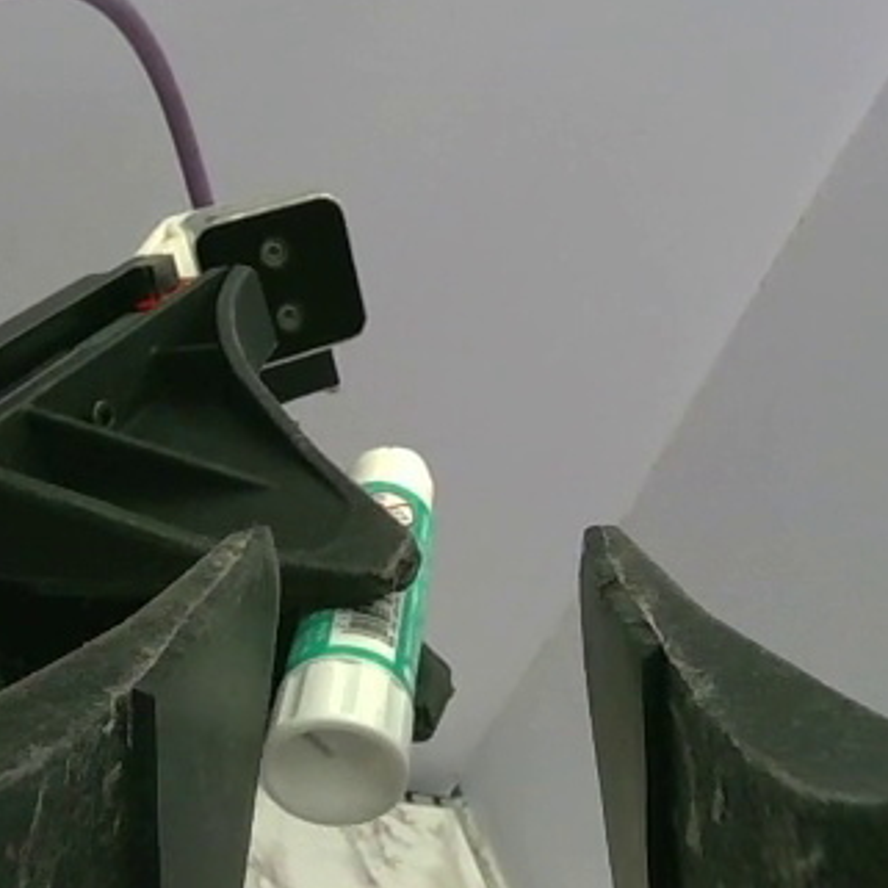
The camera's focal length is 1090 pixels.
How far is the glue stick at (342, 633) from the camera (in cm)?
16.3
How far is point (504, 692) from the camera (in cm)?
96.4
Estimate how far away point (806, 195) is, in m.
0.811
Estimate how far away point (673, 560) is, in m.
0.847
